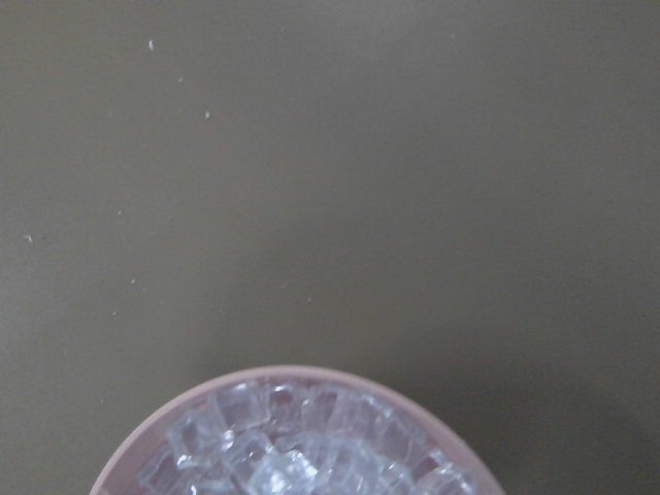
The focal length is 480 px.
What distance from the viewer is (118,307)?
1.055 ft

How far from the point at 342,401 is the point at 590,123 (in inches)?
9.18

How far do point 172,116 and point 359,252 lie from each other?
16.2 cm

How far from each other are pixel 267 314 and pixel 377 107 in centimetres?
15.5

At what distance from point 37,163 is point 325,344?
242 millimetres

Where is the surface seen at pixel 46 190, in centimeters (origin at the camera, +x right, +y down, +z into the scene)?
(-20.0, -4.2, 33.8)

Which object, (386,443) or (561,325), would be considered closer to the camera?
(386,443)

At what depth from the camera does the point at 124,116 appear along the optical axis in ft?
1.113

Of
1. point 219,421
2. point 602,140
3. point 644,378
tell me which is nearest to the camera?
point 219,421

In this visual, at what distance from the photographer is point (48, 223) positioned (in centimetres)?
33.5

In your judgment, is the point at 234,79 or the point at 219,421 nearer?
the point at 219,421

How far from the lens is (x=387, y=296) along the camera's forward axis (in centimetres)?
30.4

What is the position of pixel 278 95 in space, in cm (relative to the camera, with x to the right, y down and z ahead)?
(-3.5, -10.7, 33.0)

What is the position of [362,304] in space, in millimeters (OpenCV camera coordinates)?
(20, 35, 305)

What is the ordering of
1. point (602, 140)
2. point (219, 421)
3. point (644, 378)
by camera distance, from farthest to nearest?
point (602, 140) → point (644, 378) → point (219, 421)

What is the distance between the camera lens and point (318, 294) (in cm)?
30.9

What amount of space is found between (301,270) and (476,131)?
146 mm

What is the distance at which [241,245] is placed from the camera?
12.53 inches

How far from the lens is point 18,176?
34.2cm

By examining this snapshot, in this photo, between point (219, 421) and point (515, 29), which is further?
point (515, 29)

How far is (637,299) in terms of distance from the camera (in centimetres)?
28.9

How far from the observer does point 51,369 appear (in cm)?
32.1

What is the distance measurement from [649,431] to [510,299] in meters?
0.108
